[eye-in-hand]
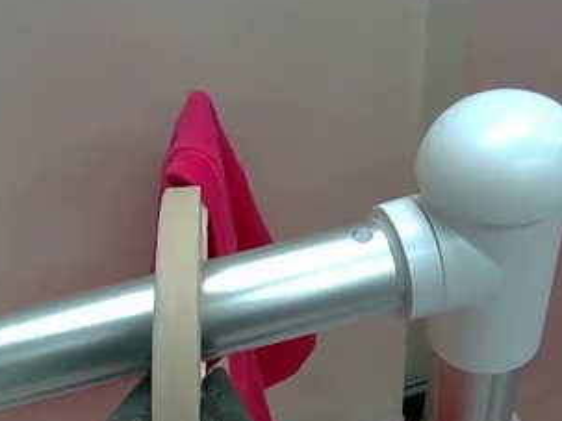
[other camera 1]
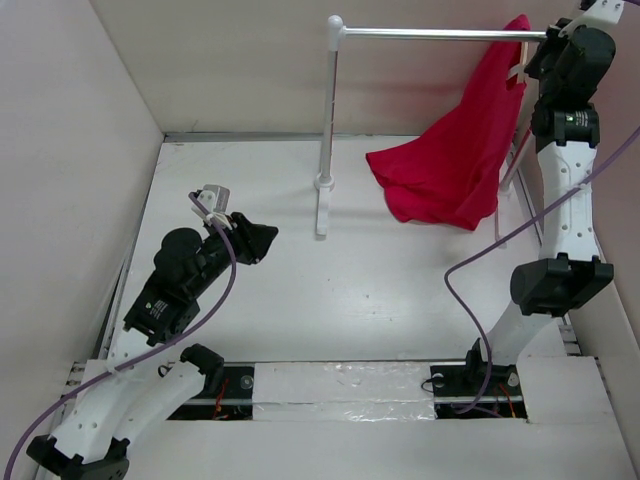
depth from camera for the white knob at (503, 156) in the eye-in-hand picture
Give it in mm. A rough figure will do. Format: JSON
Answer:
{"result_mm": 133}
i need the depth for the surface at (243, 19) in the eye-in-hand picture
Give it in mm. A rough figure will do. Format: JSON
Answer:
{"result_mm": 417}
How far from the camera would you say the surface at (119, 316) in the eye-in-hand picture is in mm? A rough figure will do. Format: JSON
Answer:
{"result_mm": 134}
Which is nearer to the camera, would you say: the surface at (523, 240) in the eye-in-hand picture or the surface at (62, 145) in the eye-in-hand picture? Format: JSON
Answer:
{"result": "surface at (523, 240) in the eye-in-hand picture"}
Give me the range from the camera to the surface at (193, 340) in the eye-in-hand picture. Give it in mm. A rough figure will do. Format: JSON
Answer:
{"result_mm": 114}
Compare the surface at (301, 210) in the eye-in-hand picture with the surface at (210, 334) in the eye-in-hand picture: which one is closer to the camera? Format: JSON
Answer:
{"result": "surface at (210, 334) in the eye-in-hand picture"}
